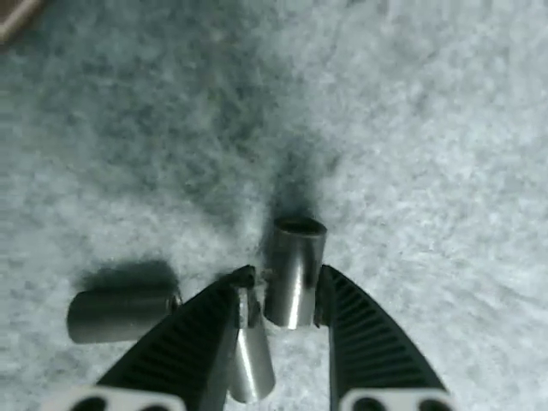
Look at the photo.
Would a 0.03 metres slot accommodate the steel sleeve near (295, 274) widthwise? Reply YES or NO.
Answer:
YES
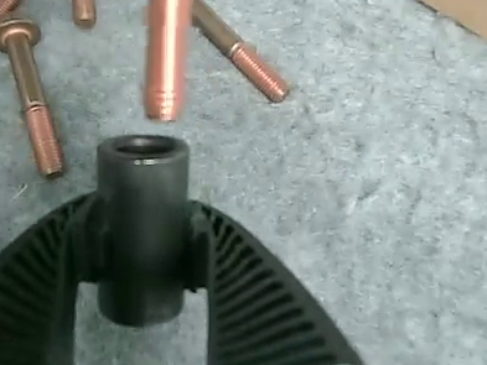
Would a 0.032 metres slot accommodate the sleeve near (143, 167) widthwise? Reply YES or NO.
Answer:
YES
